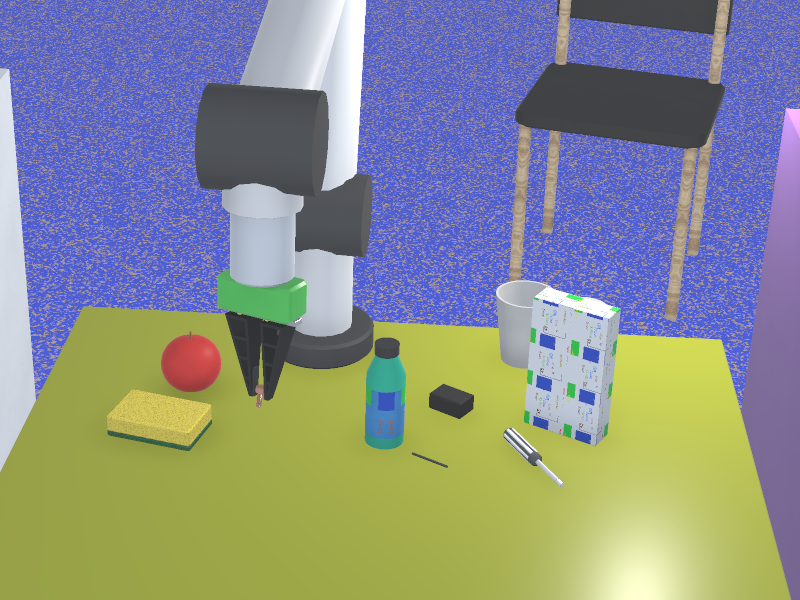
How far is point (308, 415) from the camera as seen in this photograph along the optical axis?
2022mm

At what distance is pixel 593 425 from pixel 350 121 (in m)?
0.490

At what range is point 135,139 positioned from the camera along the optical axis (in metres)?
4.711

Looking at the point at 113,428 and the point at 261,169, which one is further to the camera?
the point at 113,428

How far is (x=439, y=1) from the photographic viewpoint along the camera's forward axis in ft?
19.927

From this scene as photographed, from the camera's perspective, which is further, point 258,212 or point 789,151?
point 789,151

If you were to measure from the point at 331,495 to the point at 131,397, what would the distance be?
11.92 inches

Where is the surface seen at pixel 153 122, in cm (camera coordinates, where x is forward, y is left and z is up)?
(483.9, 74.0, 53.3)

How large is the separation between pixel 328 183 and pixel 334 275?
4.98 inches

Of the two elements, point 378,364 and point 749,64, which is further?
point 749,64

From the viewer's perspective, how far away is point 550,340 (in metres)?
1.953

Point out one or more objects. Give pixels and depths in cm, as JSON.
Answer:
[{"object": "bottle", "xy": [385, 396], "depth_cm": 192.2}, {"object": "sponge", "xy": [159, 420], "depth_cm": 194.6}]

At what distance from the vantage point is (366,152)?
4.677 meters

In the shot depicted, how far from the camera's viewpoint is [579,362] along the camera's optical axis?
194.3 cm

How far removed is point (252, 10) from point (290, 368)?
3.958 meters

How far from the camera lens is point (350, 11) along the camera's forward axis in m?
2.011

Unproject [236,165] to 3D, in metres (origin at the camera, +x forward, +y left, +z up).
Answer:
(1.600, 0.162, 0.134)

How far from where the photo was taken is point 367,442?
6.445 ft
